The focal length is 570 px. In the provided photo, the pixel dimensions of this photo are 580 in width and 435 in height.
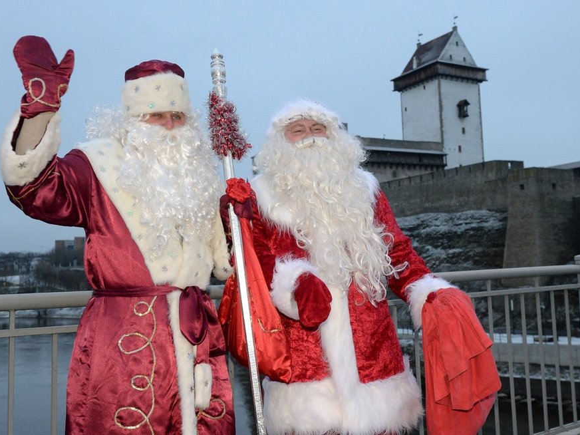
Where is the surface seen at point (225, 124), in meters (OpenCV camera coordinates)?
(-0.23, -0.33, 2.04)

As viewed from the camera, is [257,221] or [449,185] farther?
[449,185]

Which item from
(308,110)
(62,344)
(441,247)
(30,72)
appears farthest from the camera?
(441,247)

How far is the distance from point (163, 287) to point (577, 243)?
85.2 feet

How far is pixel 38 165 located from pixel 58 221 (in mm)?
241

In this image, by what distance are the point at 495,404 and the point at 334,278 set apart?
131cm

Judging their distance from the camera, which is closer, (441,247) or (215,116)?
(215,116)

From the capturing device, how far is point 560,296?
21626mm

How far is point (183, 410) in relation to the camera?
1788 mm

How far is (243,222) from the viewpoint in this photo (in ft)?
7.01

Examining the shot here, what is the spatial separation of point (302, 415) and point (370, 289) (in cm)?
55

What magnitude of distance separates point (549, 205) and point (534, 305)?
5.81 meters

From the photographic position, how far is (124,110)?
6.67 feet

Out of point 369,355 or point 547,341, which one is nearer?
point 369,355

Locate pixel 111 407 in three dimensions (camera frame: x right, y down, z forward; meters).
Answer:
(-0.54, 0.57, 1.71)

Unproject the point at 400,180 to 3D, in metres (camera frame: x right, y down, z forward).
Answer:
(5.91, -1.97, 30.36)

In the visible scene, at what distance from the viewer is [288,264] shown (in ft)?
7.01

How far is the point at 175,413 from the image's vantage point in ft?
5.87

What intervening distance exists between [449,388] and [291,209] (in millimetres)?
923

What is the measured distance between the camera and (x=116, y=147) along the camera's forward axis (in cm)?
197

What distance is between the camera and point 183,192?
1.95 m

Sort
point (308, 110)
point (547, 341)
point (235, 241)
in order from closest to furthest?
1. point (235, 241)
2. point (308, 110)
3. point (547, 341)

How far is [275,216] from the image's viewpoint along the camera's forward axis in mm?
2299
